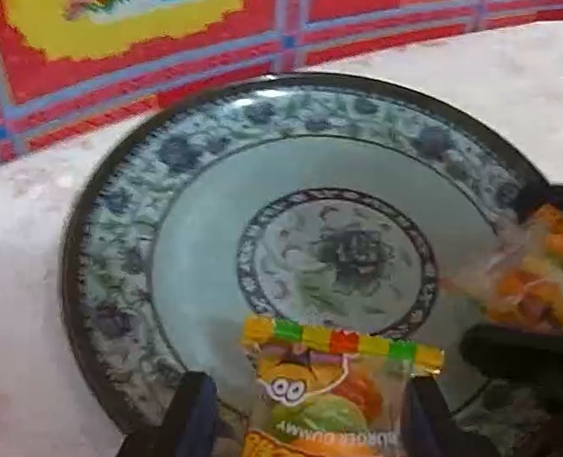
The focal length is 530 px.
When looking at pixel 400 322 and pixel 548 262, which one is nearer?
pixel 548 262

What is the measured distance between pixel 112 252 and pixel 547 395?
5.16 inches

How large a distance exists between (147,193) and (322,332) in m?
0.089

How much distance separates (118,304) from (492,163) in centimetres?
14.9

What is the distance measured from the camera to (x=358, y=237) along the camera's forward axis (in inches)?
7.10

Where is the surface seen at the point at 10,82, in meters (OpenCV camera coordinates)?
(-0.111, -0.060, 0.189)

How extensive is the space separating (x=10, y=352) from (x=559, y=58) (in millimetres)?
328

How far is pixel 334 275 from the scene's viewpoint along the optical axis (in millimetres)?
170

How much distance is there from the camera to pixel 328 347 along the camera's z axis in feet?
0.391

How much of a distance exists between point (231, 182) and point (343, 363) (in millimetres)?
95

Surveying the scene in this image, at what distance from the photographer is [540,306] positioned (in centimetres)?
12.1

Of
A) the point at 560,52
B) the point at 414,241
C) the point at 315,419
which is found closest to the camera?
the point at 315,419

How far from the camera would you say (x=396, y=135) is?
0.693 ft

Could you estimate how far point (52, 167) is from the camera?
196 millimetres

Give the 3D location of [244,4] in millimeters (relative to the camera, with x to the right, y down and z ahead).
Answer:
(-18, -103, 225)

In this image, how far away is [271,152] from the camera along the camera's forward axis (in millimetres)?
202

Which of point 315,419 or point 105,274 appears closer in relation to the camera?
point 315,419

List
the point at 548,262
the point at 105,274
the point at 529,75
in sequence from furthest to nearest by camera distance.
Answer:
the point at 529,75 > the point at 105,274 > the point at 548,262

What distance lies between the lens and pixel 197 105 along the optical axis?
20.1 cm

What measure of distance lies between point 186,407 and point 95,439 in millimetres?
52

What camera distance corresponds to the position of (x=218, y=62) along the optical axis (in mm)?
242

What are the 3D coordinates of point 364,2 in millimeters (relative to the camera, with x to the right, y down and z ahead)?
(43, -122, 260)

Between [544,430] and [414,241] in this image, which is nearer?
[544,430]
